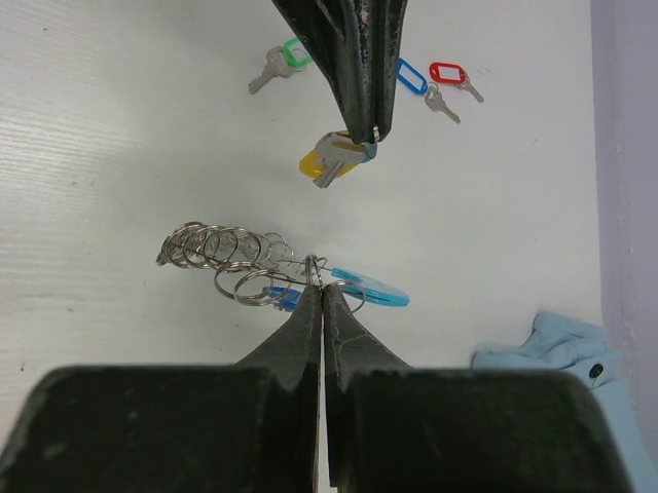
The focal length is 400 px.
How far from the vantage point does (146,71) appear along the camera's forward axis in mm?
280

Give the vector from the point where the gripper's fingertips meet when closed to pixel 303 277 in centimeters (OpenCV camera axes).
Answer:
(-1.9, 0.8, 17.8)

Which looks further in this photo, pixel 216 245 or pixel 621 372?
pixel 621 372

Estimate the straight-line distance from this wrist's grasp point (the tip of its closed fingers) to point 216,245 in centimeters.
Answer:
16.2

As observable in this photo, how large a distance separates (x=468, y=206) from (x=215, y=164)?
0.27m

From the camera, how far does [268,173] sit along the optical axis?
1.051ft

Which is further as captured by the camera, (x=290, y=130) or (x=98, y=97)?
(x=290, y=130)

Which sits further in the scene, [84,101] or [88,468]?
[84,101]

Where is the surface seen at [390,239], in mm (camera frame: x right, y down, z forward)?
(57, -8, 377)

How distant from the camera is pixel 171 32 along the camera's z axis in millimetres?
290

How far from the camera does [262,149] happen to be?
0.32m

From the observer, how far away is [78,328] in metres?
0.25

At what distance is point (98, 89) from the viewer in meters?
0.26

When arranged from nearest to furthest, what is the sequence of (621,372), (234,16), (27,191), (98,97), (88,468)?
(88,468) → (27,191) → (98,97) → (234,16) → (621,372)

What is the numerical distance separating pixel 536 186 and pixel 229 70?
0.39 meters

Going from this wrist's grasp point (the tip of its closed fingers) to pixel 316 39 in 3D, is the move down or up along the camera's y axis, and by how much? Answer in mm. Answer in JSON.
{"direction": "up", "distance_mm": 98}

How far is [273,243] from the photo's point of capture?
314 mm

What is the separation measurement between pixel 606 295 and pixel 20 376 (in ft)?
2.16

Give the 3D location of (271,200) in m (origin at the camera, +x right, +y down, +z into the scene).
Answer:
(-0.045, -0.038, 0.320)

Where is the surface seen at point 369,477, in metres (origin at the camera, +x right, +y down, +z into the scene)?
(0.003, 0.019, 0.032)

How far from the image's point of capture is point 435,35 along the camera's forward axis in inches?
16.95

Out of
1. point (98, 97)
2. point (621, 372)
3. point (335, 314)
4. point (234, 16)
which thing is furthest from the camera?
point (621, 372)

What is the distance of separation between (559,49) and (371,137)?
1.839 ft

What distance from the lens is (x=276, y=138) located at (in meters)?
0.33

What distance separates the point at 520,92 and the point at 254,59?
0.35 m

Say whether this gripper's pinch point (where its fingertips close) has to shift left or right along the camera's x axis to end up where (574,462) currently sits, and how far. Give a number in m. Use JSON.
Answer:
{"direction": "right", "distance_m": 0.020}

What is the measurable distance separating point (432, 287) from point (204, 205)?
0.761ft
